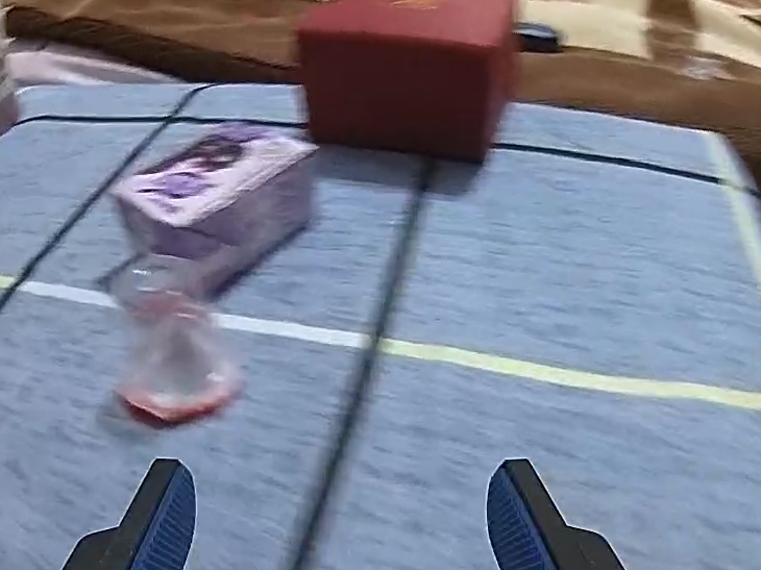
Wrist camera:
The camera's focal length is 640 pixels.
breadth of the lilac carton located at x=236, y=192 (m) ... 0.078
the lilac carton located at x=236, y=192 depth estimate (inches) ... 9.4
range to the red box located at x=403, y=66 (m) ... 0.282
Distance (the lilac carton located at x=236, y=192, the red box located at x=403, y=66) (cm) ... 10.8
